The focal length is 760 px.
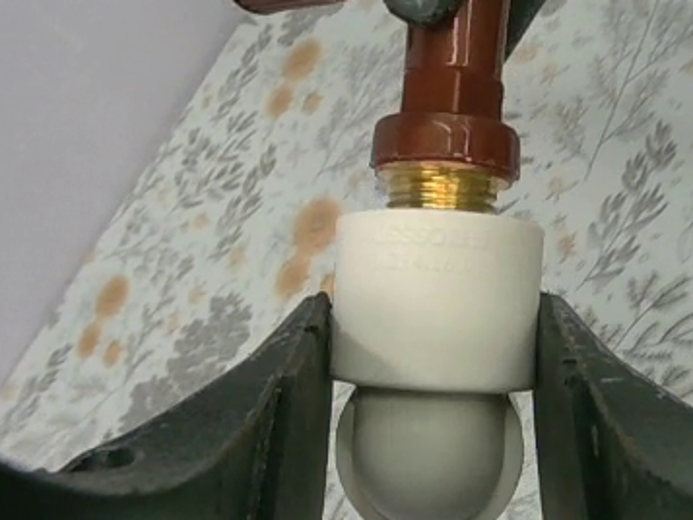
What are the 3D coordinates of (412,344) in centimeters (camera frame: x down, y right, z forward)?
(1.4, 1.1, 12.4)

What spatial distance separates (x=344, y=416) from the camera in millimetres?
132

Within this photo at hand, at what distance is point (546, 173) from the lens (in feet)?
1.52

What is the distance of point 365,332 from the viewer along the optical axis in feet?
0.42

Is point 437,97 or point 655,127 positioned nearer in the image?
point 437,97

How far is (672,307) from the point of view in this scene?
0.38 metres

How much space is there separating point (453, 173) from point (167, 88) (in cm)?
63.8

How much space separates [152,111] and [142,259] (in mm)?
144

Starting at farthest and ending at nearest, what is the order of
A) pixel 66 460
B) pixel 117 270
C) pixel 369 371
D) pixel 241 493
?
1. pixel 117 270
2. pixel 66 460
3. pixel 369 371
4. pixel 241 493

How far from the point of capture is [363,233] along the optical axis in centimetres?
13.4

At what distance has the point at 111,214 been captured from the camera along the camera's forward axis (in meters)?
0.74

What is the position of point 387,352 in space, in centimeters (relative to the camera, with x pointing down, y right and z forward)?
(1.5, 0.7, 12.5)

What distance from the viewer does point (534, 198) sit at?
18.15 inches

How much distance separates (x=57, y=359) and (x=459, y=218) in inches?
25.00

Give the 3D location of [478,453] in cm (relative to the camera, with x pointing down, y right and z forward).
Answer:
(3.1, 2.1, 12.3)

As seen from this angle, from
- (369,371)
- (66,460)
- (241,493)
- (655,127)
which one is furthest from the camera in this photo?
(66,460)

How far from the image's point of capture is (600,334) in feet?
1.32

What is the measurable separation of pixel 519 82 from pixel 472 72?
15.53 inches

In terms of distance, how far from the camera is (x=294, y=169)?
23.85 inches

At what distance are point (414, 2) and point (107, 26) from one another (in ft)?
1.98

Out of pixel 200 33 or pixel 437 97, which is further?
pixel 200 33

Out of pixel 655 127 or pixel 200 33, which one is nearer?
pixel 655 127
